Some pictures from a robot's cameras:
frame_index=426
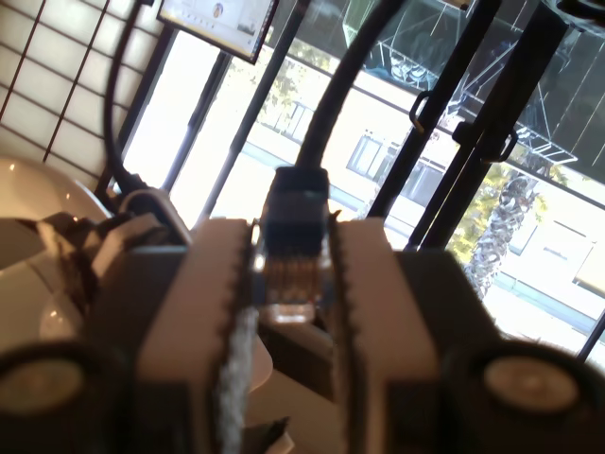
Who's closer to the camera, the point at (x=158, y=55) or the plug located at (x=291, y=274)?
plug located at (x=291, y=274)
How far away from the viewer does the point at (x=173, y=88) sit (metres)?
2.62
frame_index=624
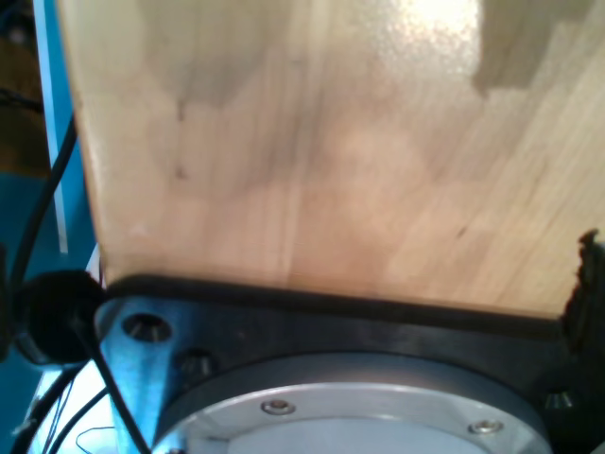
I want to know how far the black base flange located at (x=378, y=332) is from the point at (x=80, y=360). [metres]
0.08
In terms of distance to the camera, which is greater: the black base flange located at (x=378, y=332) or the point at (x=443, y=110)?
black base flange located at (x=378, y=332)
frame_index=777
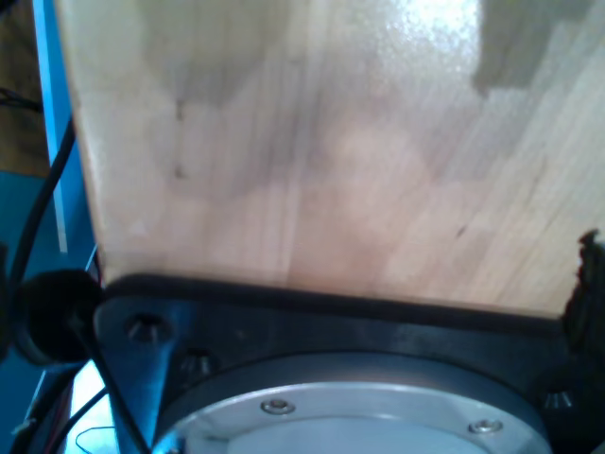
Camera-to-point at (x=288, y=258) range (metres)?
0.13
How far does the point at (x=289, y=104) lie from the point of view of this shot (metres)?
0.11
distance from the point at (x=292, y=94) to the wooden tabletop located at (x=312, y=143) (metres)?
0.01
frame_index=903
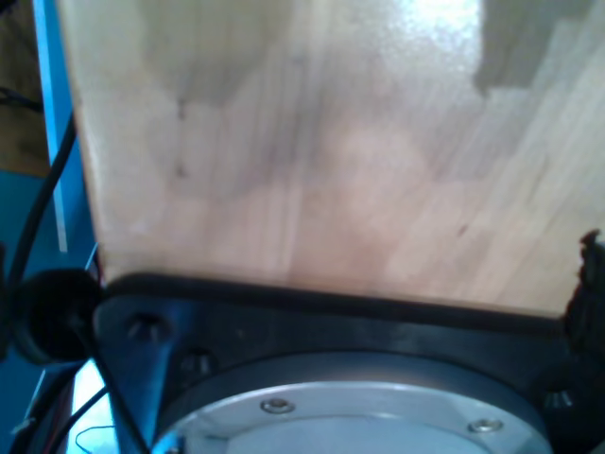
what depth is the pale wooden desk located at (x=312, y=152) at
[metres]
0.11
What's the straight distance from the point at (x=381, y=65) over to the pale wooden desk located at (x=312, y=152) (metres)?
0.02
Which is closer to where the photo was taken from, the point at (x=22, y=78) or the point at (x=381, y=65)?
point at (x=381, y=65)
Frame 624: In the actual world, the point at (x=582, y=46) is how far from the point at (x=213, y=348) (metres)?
0.11
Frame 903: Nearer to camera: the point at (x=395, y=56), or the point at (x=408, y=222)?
point at (x=395, y=56)
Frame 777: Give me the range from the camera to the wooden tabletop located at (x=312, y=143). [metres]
0.11
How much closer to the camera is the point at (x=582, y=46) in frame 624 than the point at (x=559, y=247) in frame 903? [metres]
0.03
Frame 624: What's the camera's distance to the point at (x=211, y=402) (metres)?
0.14
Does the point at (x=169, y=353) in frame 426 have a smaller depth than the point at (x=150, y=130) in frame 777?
Yes.
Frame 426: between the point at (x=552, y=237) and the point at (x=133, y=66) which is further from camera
point at (x=552, y=237)
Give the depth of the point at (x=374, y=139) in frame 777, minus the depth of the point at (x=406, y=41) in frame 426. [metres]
-2.71
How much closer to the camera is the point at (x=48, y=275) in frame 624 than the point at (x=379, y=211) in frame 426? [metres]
2.41
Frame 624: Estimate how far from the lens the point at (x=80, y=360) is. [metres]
0.16
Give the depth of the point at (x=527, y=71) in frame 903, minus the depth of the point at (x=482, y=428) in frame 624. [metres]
-0.05
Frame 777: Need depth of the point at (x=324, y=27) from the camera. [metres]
0.10
